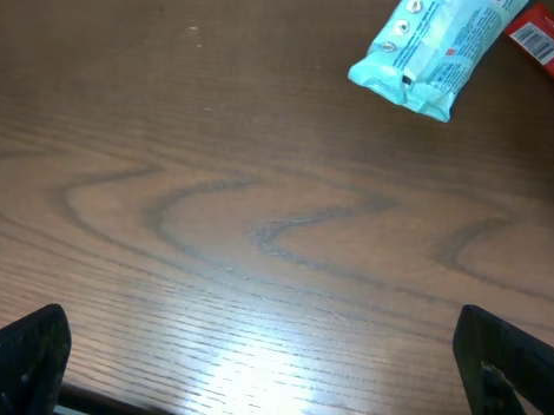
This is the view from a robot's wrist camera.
What movement along the gripper's own three axes takes its tips to the pale green wipes pack at column 447, row 24? Reply in plain English.
137 millimeters to the right, 74 millimeters up and 234 millimeters forward to reach the pale green wipes pack at column 447, row 24.
